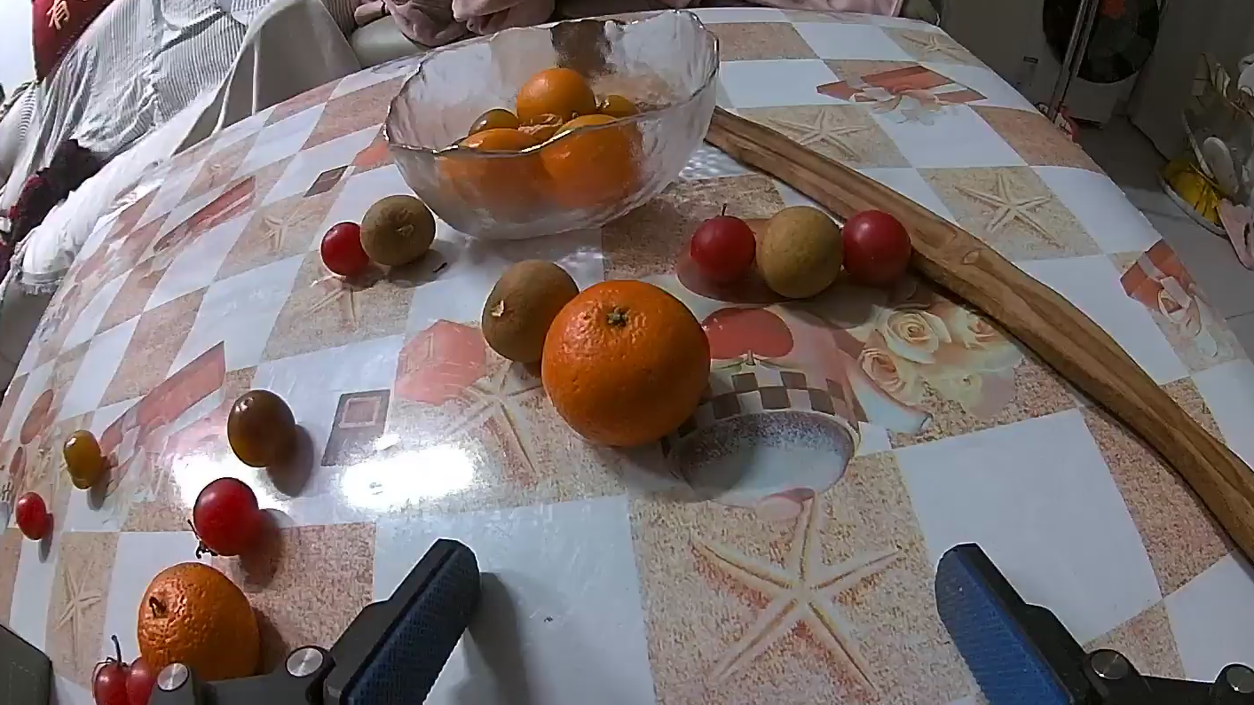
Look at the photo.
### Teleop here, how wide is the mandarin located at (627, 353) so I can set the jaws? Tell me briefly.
It measures about 37mm.

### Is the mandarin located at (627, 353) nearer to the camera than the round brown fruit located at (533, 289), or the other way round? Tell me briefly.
The mandarin sits closer.

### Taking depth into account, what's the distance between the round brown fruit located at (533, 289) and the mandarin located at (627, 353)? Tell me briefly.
roughly 39mm

